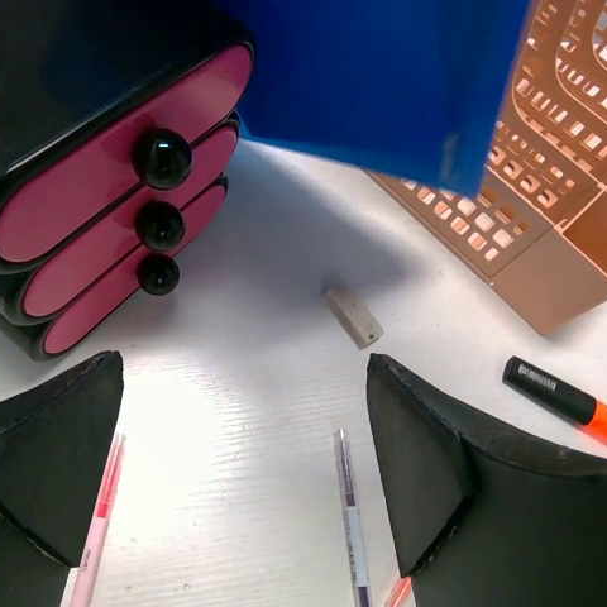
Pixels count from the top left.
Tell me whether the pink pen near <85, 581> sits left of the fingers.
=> Yes.
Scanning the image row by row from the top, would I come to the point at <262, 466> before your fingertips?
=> No.
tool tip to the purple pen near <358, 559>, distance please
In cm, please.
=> 24.2
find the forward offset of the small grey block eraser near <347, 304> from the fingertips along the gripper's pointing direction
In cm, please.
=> 17.8
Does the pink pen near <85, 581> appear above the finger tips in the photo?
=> No.
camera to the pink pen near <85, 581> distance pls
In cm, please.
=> 29.3
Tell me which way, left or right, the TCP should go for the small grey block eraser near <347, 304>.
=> right
